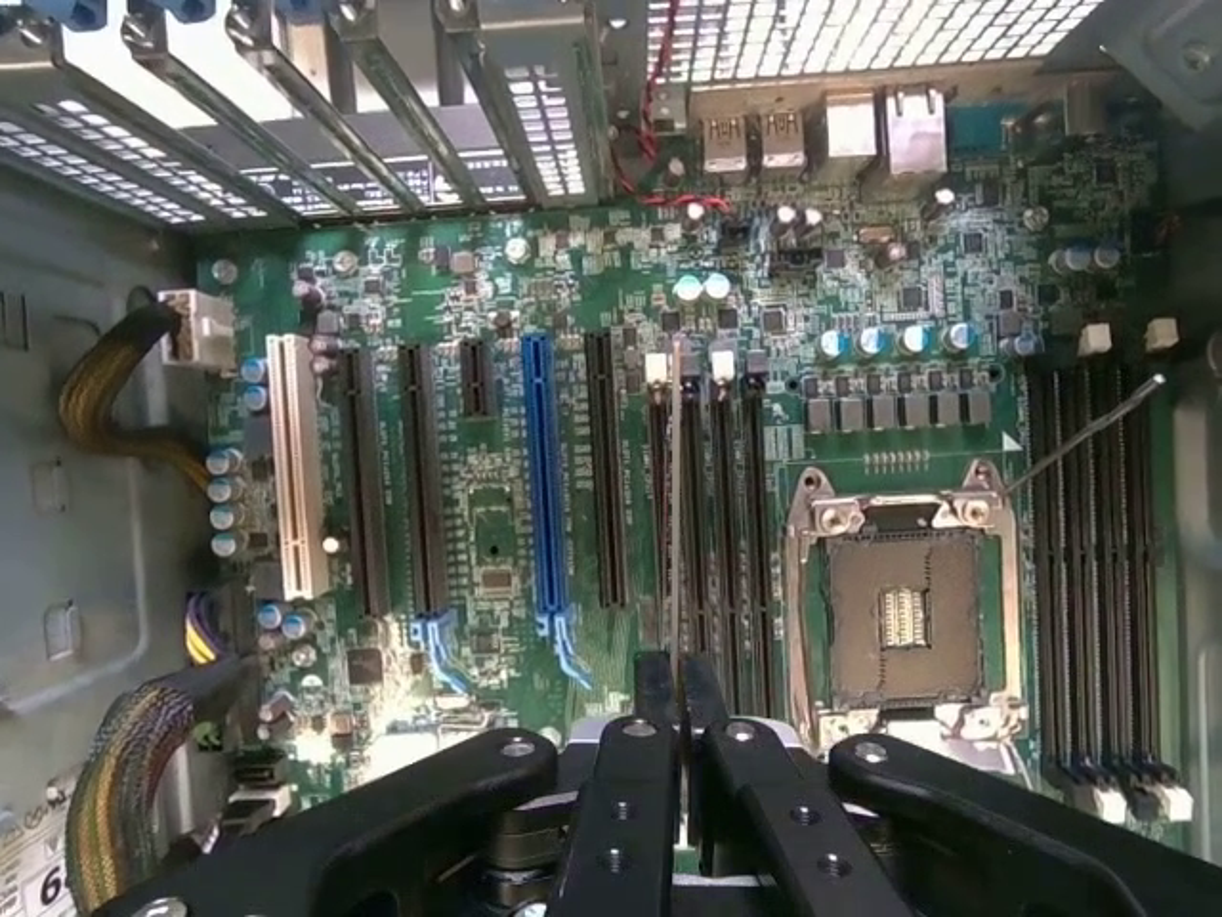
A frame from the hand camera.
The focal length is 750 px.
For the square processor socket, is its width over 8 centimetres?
no

